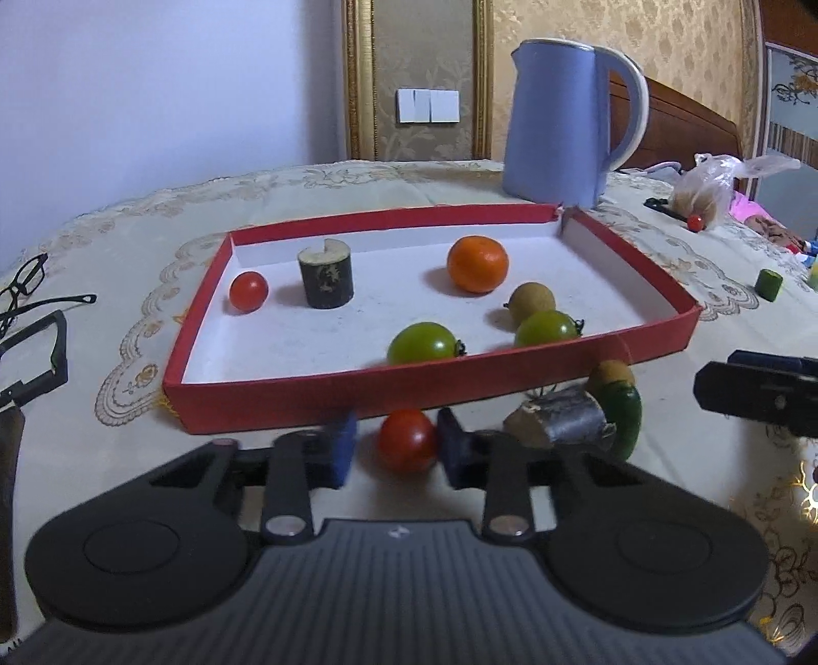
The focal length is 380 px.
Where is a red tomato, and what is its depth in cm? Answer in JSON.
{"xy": [407, 437], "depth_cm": 14.0}
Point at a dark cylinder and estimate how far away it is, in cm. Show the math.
Location: (325, 271)
Opposite edges: (322, 249), (335, 307)
Size in the image = sqrt((335 - 322)^2 + (307 - 249)^2) = 59 px
Physical size ≈ 3.9 cm
Distance from the camera = focal length * physical size / size in the image = 380 * 3.9 / 59 = 25.1 cm
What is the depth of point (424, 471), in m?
0.150
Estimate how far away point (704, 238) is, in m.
0.398
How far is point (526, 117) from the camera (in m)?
0.427
